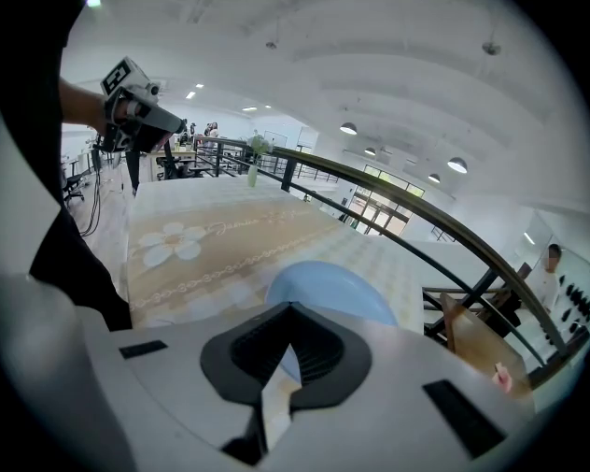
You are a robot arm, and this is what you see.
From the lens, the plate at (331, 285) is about 28.9 centimeters away.
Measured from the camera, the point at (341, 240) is 53.6 centimeters away.
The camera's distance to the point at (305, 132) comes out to 496.3 centimeters.
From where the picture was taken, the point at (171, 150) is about 161.3 centimeters away.
